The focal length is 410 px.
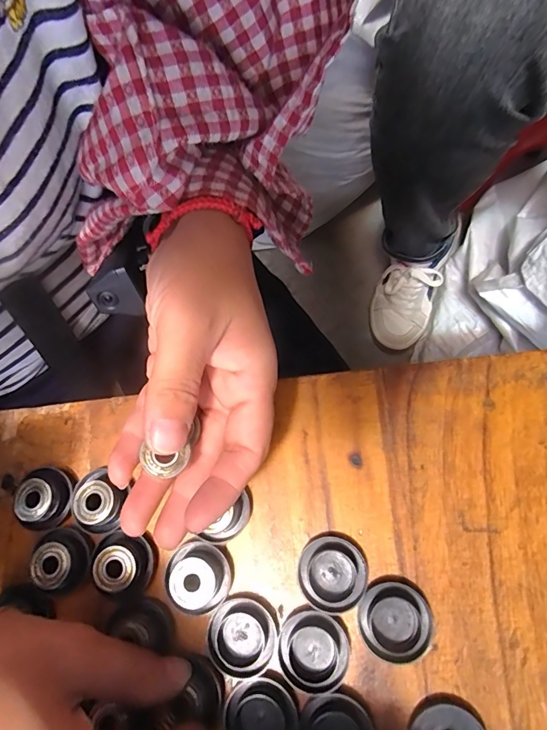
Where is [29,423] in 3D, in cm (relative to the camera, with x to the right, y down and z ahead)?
(-14.3, 3.4, 24.0)

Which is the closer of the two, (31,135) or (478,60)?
(31,135)

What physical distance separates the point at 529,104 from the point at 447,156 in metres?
0.060

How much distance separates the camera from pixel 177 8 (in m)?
0.190

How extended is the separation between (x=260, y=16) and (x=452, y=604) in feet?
0.952

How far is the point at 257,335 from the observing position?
0.178m

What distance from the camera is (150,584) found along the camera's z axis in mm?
207

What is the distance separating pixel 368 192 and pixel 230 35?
613 mm

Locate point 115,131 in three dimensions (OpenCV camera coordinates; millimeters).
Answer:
(-68, -100, 176)

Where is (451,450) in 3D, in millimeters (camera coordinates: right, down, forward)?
(90, 43, 206)

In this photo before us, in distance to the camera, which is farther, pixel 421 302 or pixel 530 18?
pixel 421 302

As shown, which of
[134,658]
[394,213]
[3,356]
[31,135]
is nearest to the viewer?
[134,658]

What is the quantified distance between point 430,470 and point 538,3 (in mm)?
266

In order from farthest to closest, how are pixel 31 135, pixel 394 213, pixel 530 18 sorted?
1. pixel 394 213
2. pixel 530 18
3. pixel 31 135

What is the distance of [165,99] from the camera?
176 mm

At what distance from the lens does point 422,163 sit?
34.9 cm

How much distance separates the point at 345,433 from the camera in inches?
8.49

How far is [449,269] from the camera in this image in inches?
28.49

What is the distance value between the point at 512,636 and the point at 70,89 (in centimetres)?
33.6

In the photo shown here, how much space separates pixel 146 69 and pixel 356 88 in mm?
368

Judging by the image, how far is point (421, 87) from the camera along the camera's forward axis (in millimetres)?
275

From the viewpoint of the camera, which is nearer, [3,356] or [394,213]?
[3,356]

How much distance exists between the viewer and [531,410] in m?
0.207
